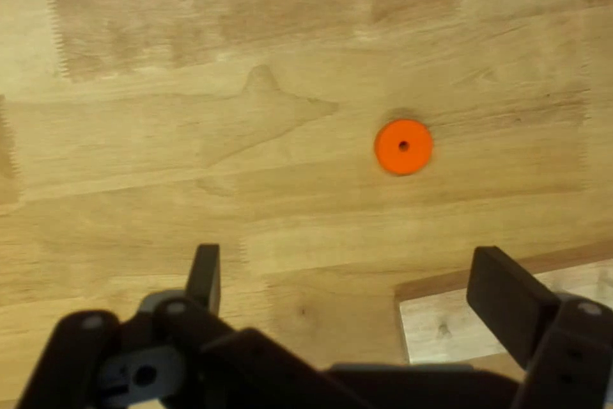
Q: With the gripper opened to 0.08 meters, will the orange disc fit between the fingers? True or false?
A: True
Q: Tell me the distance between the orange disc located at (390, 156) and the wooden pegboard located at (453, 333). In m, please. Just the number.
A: 0.141
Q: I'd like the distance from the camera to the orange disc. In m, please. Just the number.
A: 0.325
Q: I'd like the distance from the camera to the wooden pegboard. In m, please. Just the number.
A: 0.347
